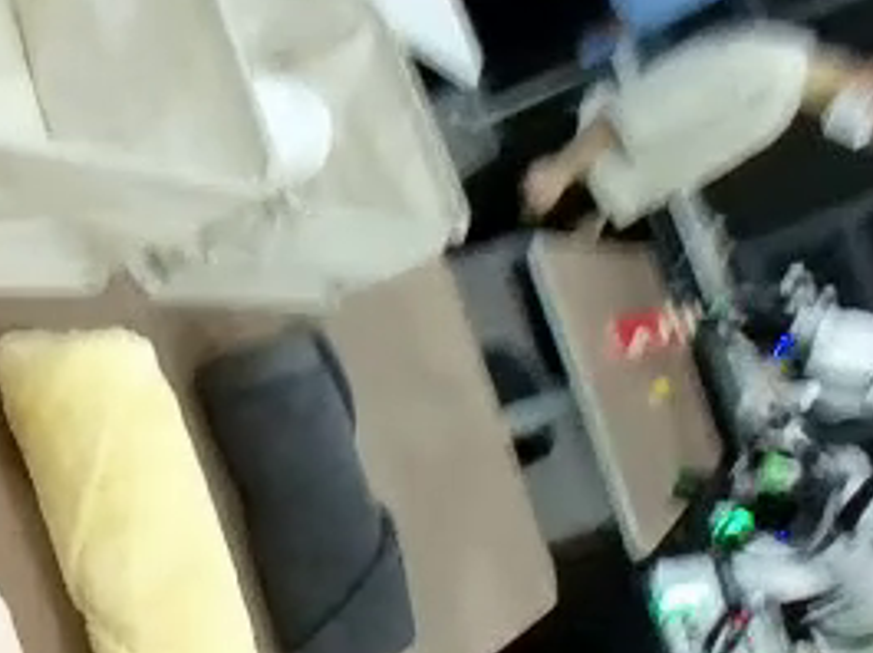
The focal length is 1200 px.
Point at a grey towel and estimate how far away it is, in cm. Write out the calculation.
Location: (278, 397)
Edge pixels: (246, 524), (365, 486)
Size in pixels = sqrt((365 - 246)^2 + (524 - 486)^2) = 125 px
True size ≈ 7.5 cm
Distance from the camera = focal length * true size / size in pixels = 1200 * 7.5 / 125 = 72.0 cm
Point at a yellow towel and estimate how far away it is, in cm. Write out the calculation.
Location: (87, 397)
Edge pixels: (65, 571), (217, 518)
Size in pixels = sqrt((217 - 65)^2 + (571 - 518)^2) = 161 px
True size ≈ 7.7 cm
Distance from the camera = focal length * true size / size in pixels = 1200 * 7.7 / 161 = 57.4 cm
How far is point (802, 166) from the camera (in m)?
4.074
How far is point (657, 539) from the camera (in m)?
2.066
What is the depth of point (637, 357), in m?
2.314
